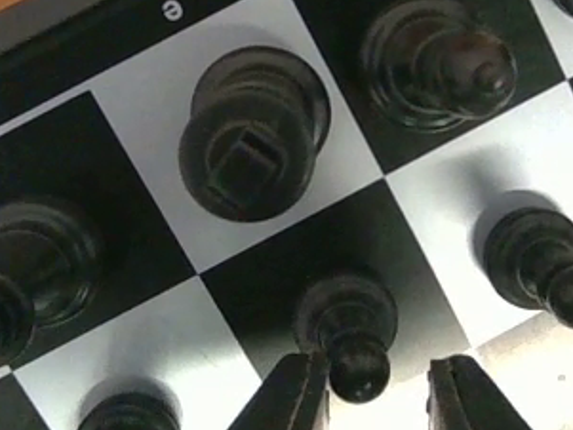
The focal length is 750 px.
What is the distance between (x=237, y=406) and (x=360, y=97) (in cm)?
5.2

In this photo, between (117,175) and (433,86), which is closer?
(433,86)

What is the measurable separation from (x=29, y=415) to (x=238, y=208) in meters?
0.068

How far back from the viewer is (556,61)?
10.7 centimetres

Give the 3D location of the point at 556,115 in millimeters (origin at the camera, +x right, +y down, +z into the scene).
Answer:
(41, -15, 109)

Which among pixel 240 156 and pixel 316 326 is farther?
pixel 316 326

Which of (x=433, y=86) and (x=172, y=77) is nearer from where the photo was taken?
(x=433, y=86)

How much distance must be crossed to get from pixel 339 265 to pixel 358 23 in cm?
3.7

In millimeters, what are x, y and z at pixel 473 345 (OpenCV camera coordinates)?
(30, 21, 119)

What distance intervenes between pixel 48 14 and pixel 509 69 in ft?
0.217

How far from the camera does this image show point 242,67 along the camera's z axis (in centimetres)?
10.0

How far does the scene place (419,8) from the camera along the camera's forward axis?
9.8 centimetres

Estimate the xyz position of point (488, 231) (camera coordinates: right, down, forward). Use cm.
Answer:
(3.1, 0.3, 11.4)

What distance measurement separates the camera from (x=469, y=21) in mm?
98

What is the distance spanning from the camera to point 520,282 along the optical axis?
10.7 cm

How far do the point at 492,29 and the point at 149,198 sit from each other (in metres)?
0.056

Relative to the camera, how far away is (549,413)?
0.122m

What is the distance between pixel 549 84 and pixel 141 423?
7.8cm

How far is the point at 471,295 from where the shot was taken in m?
0.116

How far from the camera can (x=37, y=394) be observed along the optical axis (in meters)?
0.120

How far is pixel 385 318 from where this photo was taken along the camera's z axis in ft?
0.375
